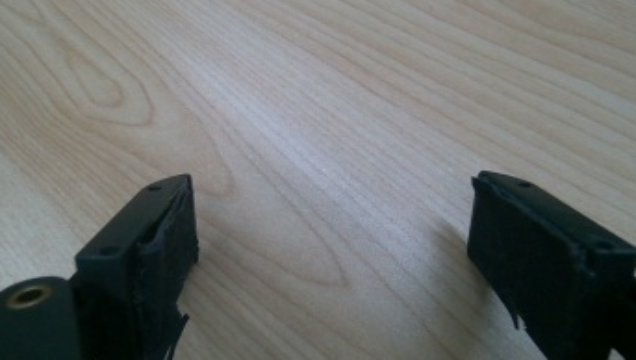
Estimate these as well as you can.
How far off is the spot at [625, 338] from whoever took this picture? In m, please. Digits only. 0.061
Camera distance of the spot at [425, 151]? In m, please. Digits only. 0.121
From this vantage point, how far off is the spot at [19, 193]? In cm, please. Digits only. 10.9
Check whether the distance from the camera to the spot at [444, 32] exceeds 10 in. No
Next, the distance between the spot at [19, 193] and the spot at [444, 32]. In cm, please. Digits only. 14.6
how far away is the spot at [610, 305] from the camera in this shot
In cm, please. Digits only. 6.2
